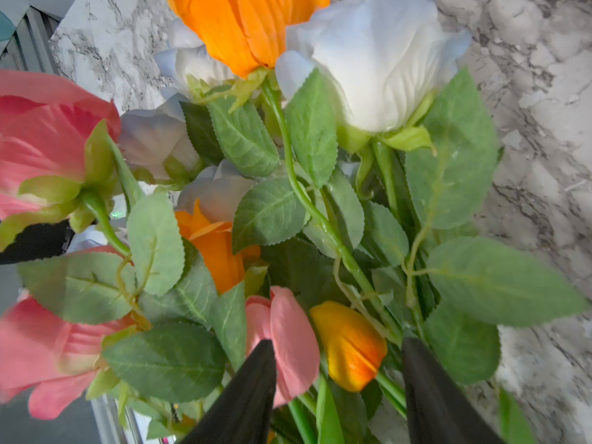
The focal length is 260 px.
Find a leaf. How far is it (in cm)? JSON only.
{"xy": [169, 361], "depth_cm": 12.1}
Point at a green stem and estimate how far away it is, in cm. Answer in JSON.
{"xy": [92, 200], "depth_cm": 13.7}
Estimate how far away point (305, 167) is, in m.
0.121
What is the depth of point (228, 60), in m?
0.118
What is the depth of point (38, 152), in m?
0.120
